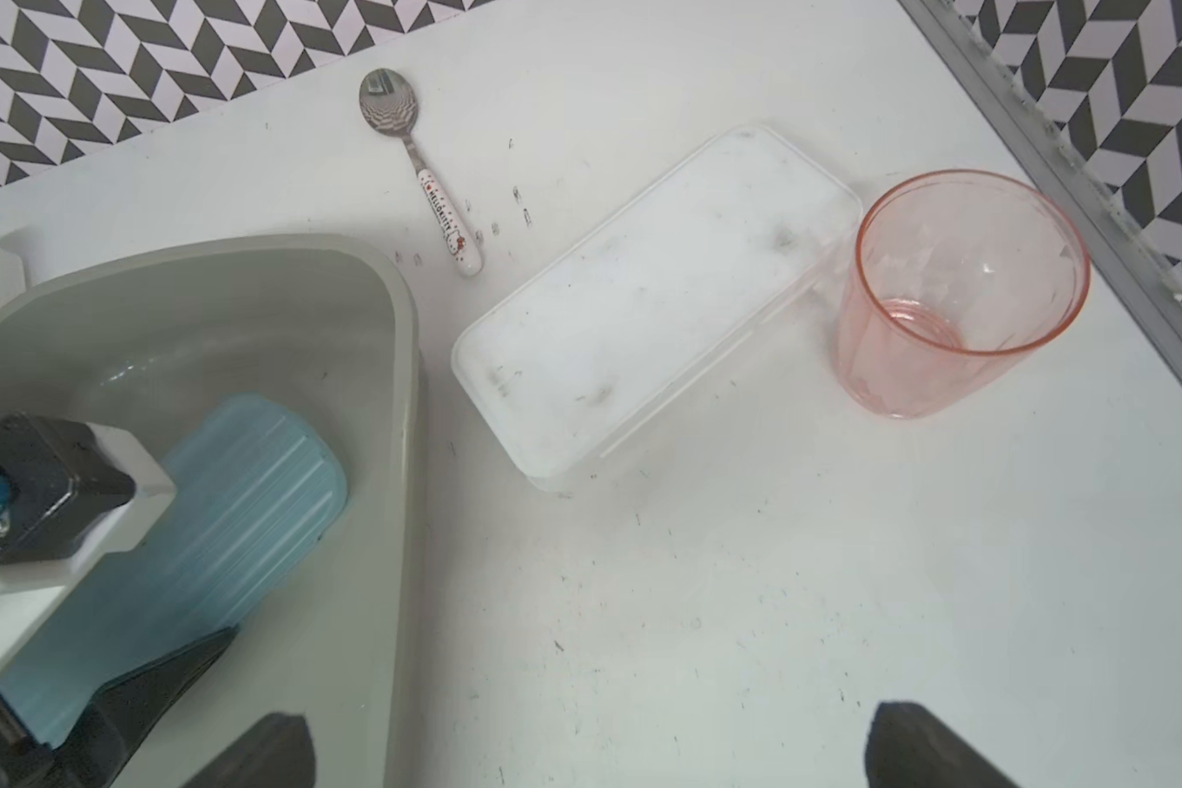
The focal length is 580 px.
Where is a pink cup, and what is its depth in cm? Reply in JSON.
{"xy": [965, 294], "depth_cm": 26.1}
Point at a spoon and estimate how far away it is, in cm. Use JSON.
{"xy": [423, 177], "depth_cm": 37.0}
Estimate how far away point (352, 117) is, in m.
0.416
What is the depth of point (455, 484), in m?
0.291
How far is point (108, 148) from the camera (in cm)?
45.4
